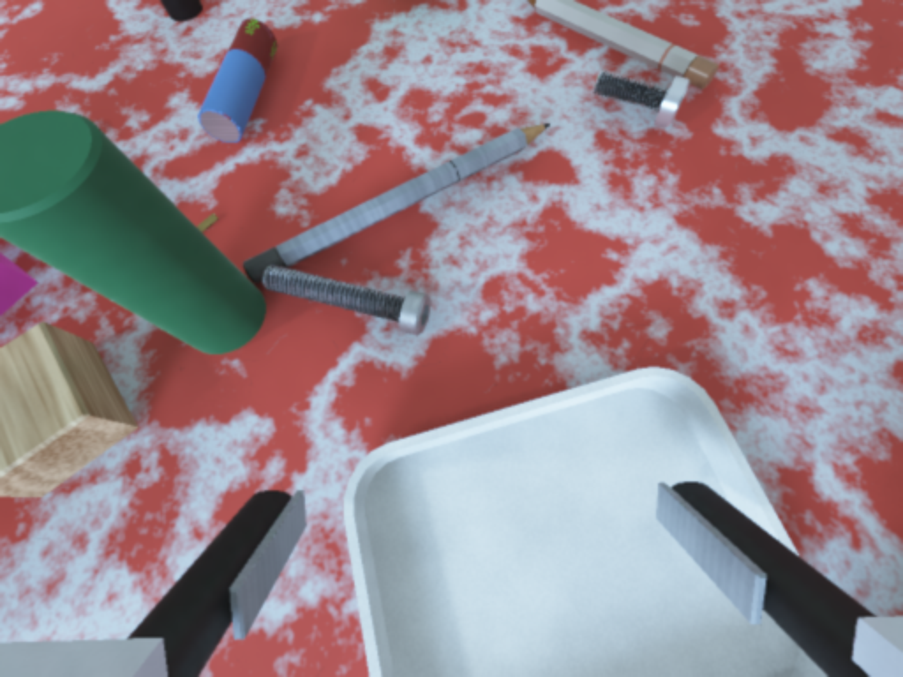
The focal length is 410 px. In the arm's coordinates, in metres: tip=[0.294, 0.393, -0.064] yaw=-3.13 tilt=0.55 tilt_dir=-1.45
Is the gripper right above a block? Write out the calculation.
Block: at (55, 409)
Going straight down, the gripper lands at: (481, 504)
Offset right in the image: about -0.130 m
Offset up in the image: about 0.030 m
Image right, in the arm's axes = (cos(yaw), sin(yaw)) = (cos(-3.13), sin(-3.13)) = (-1.000, -0.012)
Image up, in the arm's axes = (-sin(yaw), cos(yaw)) = (0.012, -1.000)
Move = offset right * image right + offset up * image up = -0.130 * (-1.000, -0.012) + 0.030 * (0.012, -1.000) = (0.130, -0.028) m
New position = tip + move = (0.294, 0.393) + (0.130, -0.028) = (0.424, 0.365) m
Distance to move = sqrt(0.130^2 + (-0.028)^2) = 0.133 m
Lined up (within 0.02 m)? 0.133 >= 0.02, so no
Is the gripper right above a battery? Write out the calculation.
Battery: at (238, 81)
Going straight down, the gripper lands at: (481, 504)
Offset right in the image: about -0.104 m
Offset up in the image: about 0.183 m
Image right, in the arm's axes = (cos(yaw), sin(yaw)) = (cos(-3.13), sin(-3.13)) = (-1.000, -0.012)
Image up, in the arm's axes = (-sin(yaw), cos(yaw)) = (0.012, -1.000)
Move = offset right * image right + offset up * image up = -0.104 * (-1.000, -0.012) + 0.183 * (0.012, -1.000) = (0.106, -0.182) m
New position = tip + move = (0.294, 0.393) + (0.106, -0.182) = (0.400, 0.211) m
Distance to move = sqrt(0.106^2 + (-0.182)^2) = 0.211 m
Lined up (within 0.02 m)? 0.211 >= 0.02, so no
